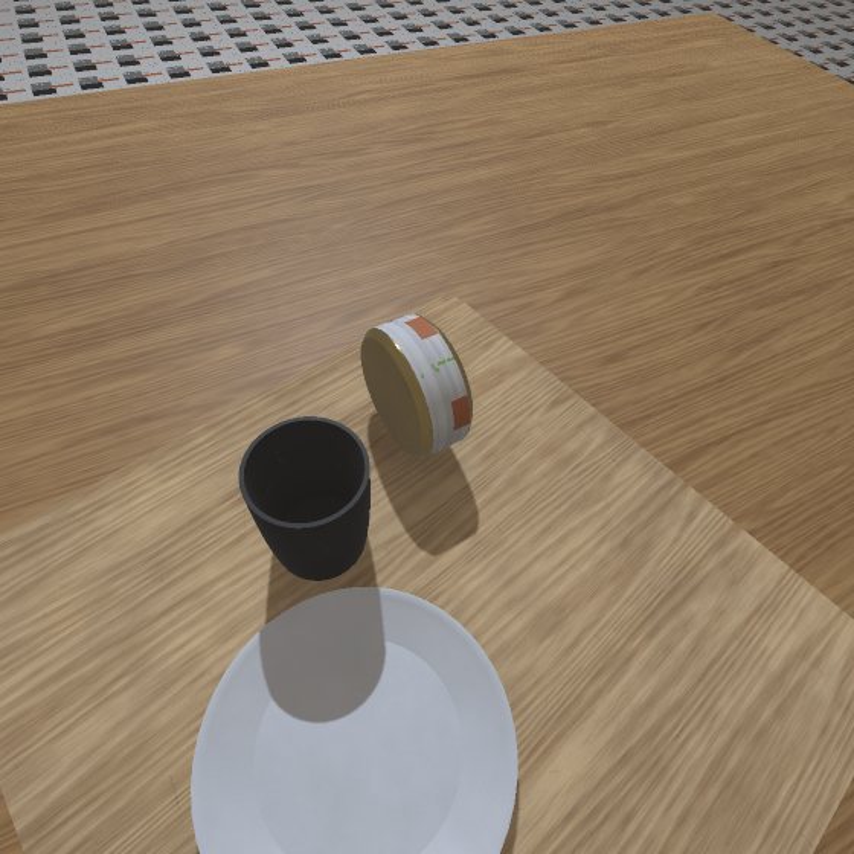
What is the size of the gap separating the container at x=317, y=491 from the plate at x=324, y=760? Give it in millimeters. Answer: 10
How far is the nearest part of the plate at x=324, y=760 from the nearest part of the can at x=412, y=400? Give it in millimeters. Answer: 79
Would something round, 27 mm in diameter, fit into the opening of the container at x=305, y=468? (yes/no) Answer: yes
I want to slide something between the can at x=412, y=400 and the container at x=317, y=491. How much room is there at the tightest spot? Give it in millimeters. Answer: 40
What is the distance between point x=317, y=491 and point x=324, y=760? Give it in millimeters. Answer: 139
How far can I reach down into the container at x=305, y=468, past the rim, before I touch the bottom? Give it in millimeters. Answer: 77
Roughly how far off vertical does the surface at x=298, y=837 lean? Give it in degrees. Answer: 90
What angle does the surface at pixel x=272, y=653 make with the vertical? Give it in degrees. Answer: 66
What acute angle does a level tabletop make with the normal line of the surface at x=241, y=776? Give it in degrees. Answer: 68
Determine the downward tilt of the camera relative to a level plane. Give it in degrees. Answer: 55
